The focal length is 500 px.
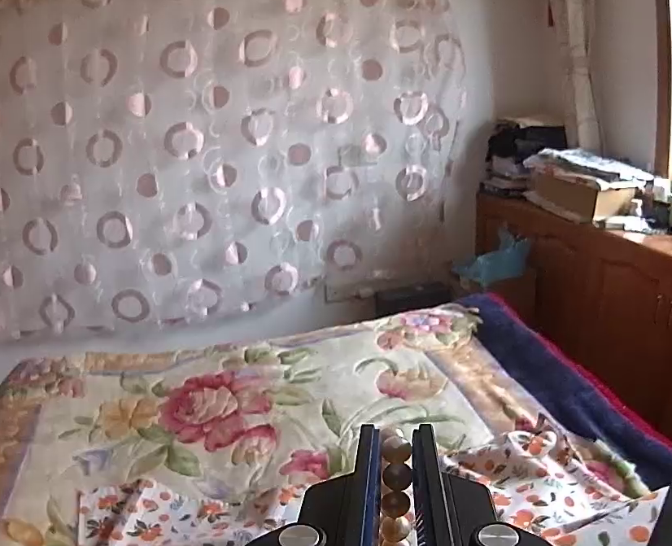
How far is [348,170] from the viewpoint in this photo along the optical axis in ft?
6.81

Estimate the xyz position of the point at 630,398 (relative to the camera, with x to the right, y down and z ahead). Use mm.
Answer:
(1009, 423, 1475)

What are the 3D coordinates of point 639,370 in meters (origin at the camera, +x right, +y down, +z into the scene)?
(1.011, 0.316, 1.436)

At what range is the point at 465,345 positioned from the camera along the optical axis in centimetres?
131.0

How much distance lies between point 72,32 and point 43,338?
1.24 metres

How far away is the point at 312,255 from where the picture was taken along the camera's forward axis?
214.8 cm

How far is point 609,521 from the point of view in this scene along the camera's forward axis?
1.243ft

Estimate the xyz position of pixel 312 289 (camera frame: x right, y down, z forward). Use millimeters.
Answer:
(-105, 70, 2193)

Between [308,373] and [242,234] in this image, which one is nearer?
[308,373]

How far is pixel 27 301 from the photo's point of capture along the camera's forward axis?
1809 mm

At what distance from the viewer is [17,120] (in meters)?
1.61

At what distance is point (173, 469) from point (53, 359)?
0.62 meters

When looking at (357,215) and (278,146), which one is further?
(357,215)

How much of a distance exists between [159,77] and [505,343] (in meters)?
1.56

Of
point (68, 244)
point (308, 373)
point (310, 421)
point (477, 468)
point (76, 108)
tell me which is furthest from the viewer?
point (68, 244)

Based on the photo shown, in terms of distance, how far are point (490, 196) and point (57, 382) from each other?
1872 mm

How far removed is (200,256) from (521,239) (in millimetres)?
1315

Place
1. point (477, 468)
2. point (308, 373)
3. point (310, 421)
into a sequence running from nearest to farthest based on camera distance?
point (477, 468) < point (310, 421) < point (308, 373)

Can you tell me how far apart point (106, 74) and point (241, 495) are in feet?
5.29

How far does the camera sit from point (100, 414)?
1.06m

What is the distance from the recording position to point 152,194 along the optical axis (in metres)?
1.87

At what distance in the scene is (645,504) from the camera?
1.279 feet

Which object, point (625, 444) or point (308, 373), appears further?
point (308, 373)
